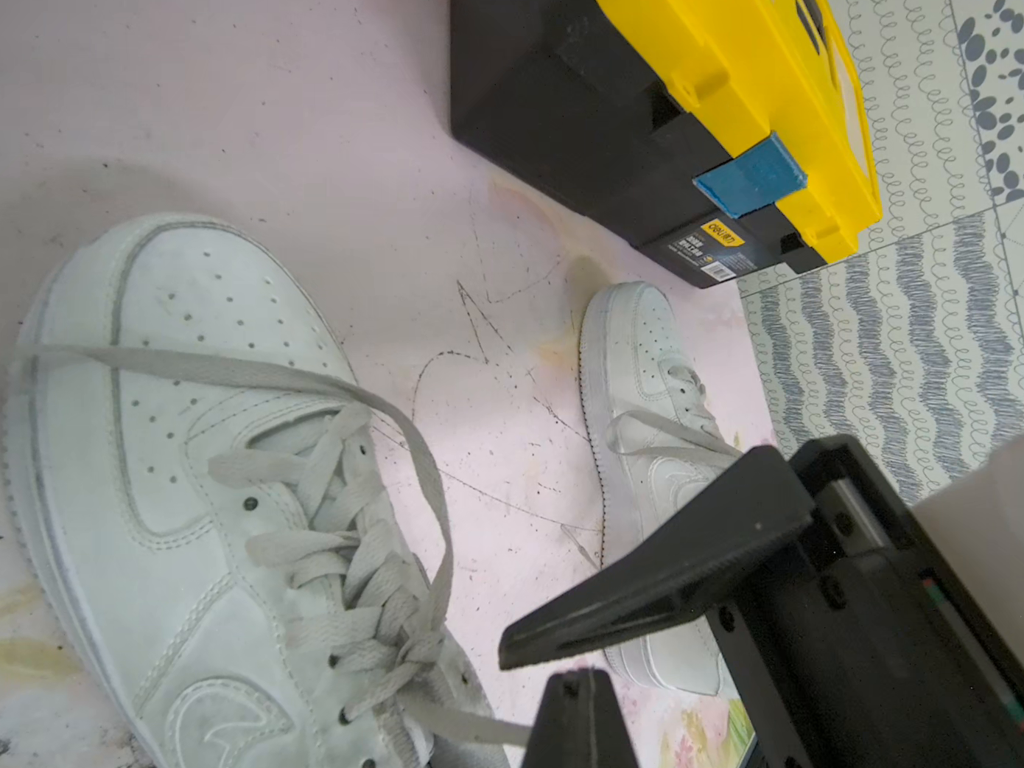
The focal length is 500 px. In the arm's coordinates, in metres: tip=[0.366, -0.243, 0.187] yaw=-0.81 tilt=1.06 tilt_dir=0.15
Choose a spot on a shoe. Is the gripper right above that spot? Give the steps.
Shoe: pixel (244, 598)
Where the gripper would land: (404, 669)
Gap right in the image: about -0.034 m
Gap up in the image: about 0.018 m
Image right, in the arm's axes = (cos(yaw), sin(yaw)) = (cos(-0.81), sin(-0.81)) = (0.689, -0.724)
Image up, in the arm's axes = (-sin(yaw), cos(yaw)) = (0.724, 0.689)
Move = gap right * image right + gap up * image up = -0.034 * (0.689, -0.724) + 0.018 * (0.724, 0.689) = (-0.010, 0.037) m
Target = tip + move = (0.366, -0.243) + (-0.010, 0.037) = (0.356, -0.206) m
Length of the move = sqrt((-0.010)^2 + 0.037^2) = 0.038 m
Lined up (within 0.02 m)? 0.038 >= 0.02, so no
